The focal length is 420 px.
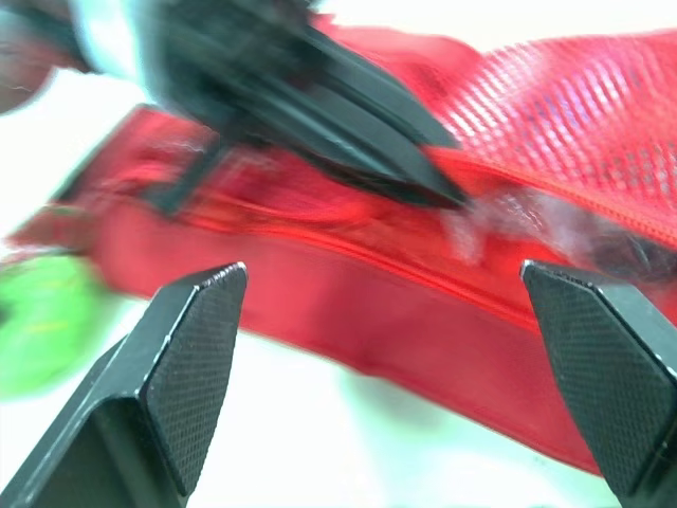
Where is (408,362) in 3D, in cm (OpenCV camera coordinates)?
(2.5, 3.9, 14.9)

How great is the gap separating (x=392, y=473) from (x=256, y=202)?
112 millimetres

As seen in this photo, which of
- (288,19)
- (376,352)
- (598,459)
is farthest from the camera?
(376,352)

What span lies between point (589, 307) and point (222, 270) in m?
0.072

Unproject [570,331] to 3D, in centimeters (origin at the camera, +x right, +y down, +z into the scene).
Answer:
(4.6, 1.5, 8.1)

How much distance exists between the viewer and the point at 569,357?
0.082m

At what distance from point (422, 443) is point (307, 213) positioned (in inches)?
3.65

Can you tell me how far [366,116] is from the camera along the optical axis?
4.82 inches

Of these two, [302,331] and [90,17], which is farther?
[302,331]

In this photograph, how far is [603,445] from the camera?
72 millimetres

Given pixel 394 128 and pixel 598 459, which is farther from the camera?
pixel 394 128

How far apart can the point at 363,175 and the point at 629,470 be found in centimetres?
9.1

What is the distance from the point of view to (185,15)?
0.363 feet

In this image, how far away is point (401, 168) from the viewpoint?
119 millimetres

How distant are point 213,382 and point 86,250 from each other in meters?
0.147

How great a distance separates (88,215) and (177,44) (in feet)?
0.381

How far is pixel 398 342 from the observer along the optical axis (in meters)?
0.152

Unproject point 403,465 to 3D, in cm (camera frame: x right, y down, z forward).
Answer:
(2.1, 7.0, 13.6)

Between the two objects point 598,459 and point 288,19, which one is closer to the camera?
point 598,459

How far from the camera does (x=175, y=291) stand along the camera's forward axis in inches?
2.94

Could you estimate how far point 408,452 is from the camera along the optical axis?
0.138 meters

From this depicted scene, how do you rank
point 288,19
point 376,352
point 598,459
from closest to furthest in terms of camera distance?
point 598,459 → point 288,19 → point 376,352

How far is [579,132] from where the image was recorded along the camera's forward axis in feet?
0.463
